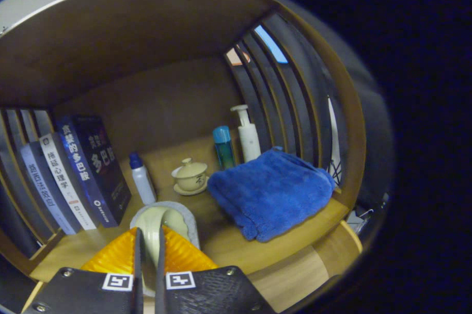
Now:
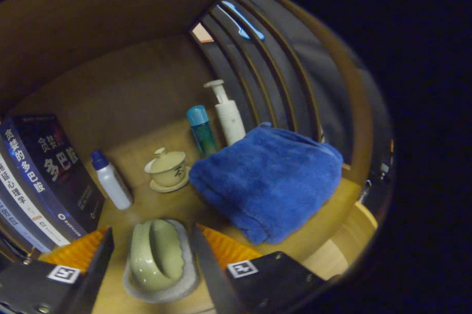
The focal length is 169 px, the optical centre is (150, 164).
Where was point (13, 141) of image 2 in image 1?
[69, 135]
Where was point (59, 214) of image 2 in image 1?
[95, 201]
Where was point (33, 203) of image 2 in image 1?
[74, 189]
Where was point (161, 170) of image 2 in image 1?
[185, 176]
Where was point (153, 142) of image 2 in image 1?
[181, 152]
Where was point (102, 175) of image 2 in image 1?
[136, 174]
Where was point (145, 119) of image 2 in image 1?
[178, 132]
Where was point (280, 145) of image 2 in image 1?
[284, 166]
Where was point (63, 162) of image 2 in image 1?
[105, 158]
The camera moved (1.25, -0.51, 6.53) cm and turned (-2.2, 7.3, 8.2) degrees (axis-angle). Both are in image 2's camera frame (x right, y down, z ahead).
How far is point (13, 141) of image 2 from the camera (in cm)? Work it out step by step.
Same point in image 1: (69, 135)
Lens distortion: too large to triangulate
Depth ≈ 18.5 cm
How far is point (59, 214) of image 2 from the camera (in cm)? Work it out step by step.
Same point in image 1: (95, 201)
Lens distortion: too large to triangulate
Depth ≈ 22.8 cm
